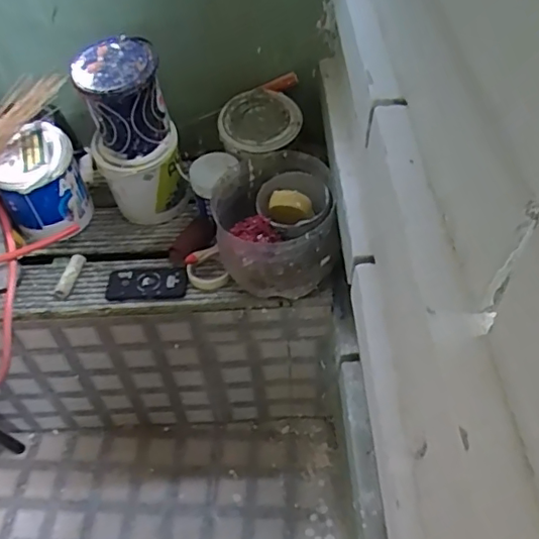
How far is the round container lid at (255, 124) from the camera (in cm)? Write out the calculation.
Endpoints: (217, 122), (302, 122)
Actual size ~ 18.6 cm
Size in pixels = 302 - 217 = 85 px
Focal length ~ 570 px
Distance = focal length * actual size / size in pixels = 570 * 18.6 / 85 = 124.7 cm
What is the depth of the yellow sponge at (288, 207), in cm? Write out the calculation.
Endpoints: (267, 207), (313, 207)
Actual size ~ 8.9 cm
Size in pixels = 313 - 267 = 46 px
Distance = focal length * actual size / size in pixels = 570 * 8.9 / 46 = 110.3 cm
